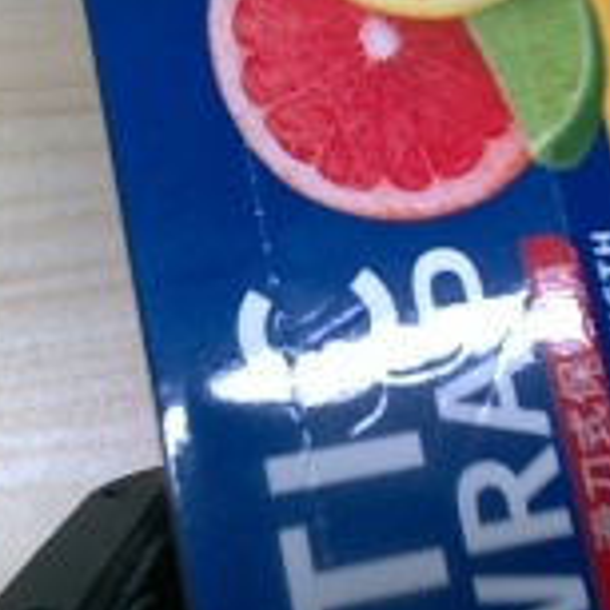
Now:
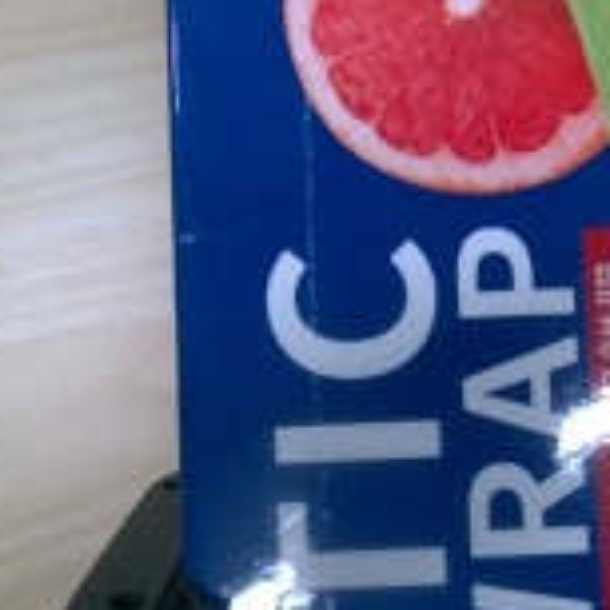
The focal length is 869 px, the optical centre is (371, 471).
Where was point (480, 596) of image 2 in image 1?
moved
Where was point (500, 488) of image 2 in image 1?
moved
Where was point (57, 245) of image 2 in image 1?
out of view
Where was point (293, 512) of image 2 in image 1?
moved
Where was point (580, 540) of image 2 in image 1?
moved
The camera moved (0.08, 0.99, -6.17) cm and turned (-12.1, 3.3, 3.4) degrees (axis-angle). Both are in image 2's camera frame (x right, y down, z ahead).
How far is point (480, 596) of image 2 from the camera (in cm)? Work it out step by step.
Same point in image 1: it moved, so can't triangulate
Depth ≈ 7.9 cm
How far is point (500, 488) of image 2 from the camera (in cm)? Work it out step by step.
Same point in image 1: it moved, so can't triangulate
Depth ≈ 8.0 cm
